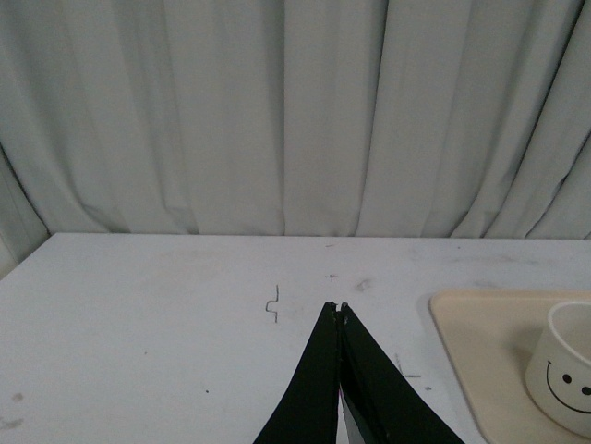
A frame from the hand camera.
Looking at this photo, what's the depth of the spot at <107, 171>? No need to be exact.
54 cm.
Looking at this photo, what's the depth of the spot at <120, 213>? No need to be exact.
59 cm.
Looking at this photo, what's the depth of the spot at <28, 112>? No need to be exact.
49 cm.
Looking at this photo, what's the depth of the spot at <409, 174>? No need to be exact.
53 cm.
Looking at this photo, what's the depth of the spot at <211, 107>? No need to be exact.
48 cm.
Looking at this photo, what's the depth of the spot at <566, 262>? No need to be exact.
56 cm.
